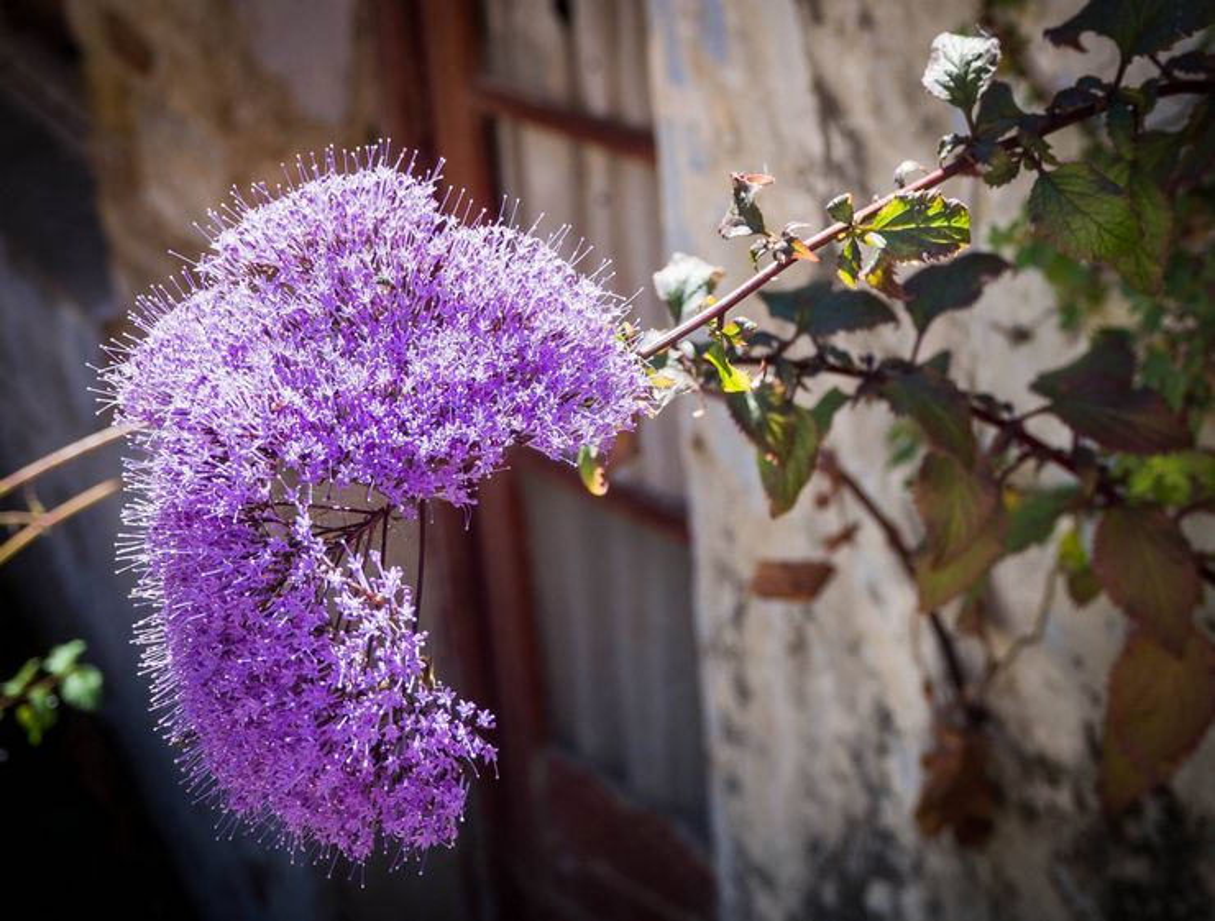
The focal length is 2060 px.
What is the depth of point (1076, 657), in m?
0.644
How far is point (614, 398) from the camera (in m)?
0.397
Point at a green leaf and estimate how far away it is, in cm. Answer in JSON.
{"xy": [1112, 401], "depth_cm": 50.8}
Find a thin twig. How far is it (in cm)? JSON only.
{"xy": [880, 204], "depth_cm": 40.6}
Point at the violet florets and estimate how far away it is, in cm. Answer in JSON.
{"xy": [316, 424], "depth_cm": 37.9}
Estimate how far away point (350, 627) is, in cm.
38.6
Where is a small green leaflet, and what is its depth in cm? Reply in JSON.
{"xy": [920, 227], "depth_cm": 40.2}
